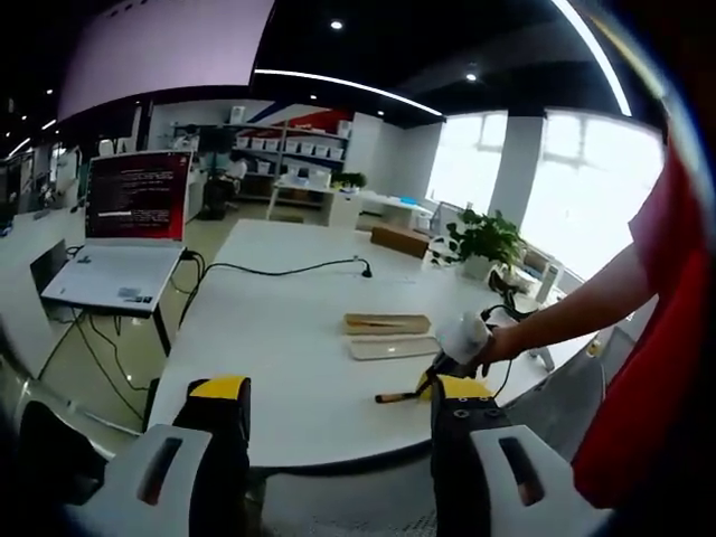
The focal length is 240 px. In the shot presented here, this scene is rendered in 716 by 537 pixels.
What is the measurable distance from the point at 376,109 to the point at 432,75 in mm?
2748

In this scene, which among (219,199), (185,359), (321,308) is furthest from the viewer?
(219,199)

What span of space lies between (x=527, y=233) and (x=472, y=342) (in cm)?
297.3

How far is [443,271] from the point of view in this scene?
108.8 cm

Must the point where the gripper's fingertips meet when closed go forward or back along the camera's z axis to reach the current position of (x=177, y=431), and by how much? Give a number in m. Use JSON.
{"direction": "back", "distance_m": 0.073}

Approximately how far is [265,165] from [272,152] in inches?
13.62

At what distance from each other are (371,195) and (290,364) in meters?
3.808

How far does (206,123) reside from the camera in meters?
4.439

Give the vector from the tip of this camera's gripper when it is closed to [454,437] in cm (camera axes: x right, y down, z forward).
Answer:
(3.7, 0.4, -6.6)

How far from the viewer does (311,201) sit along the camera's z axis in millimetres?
5231

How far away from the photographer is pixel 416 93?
11.958ft

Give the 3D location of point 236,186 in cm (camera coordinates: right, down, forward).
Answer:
(-219.0, -165.1, 399.8)

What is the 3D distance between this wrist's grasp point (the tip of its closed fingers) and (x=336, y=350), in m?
0.375

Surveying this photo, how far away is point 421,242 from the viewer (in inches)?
45.62

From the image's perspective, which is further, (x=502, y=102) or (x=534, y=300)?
(x=502, y=102)

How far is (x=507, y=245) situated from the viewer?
0.978m

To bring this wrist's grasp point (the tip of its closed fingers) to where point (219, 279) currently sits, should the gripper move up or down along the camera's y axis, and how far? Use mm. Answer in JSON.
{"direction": "up", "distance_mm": 29}

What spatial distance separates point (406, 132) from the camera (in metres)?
5.587

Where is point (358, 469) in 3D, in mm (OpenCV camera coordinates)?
(13, 295, 263)

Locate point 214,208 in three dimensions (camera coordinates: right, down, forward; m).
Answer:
(-2.496, -1.160, 3.741)

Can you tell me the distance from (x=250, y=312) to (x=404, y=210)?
11.903 ft

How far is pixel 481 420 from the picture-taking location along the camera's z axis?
0.064 meters

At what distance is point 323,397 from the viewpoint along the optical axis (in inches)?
14.36

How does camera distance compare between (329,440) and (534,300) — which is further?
(534,300)

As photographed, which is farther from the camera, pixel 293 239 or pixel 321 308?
pixel 293 239

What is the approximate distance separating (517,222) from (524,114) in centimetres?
166.2

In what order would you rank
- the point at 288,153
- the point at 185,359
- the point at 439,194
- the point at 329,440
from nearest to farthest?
the point at 329,440 → the point at 185,359 → the point at 439,194 → the point at 288,153
